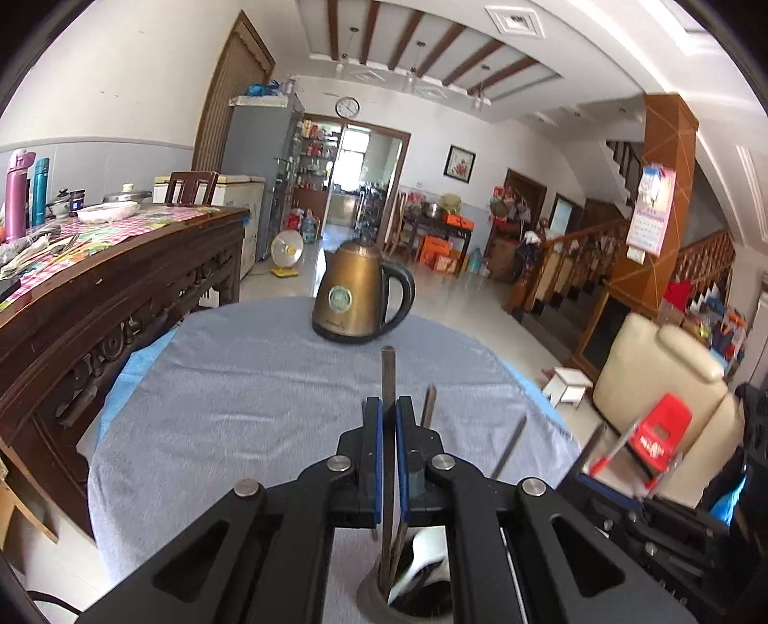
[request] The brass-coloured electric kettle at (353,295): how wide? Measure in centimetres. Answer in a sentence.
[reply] The brass-coloured electric kettle at (353,295) is approximately 20.2 cm in width.
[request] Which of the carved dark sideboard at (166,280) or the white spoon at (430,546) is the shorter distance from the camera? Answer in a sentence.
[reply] Looking at the carved dark sideboard at (166,280) and the white spoon at (430,546), what sits nearer the lens is the white spoon.
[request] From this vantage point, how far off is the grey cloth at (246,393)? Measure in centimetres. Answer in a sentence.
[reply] The range from the camera to the grey cloth at (246,393) is 42.4 cm.
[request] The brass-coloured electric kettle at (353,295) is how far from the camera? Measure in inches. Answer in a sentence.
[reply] The brass-coloured electric kettle at (353,295) appears at a camera distance of 23.5 in.
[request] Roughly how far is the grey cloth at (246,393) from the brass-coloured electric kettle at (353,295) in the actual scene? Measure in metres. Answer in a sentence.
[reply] The actual distance between the grey cloth at (246,393) and the brass-coloured electric kettle at (353,295) is close to 0.289 m.
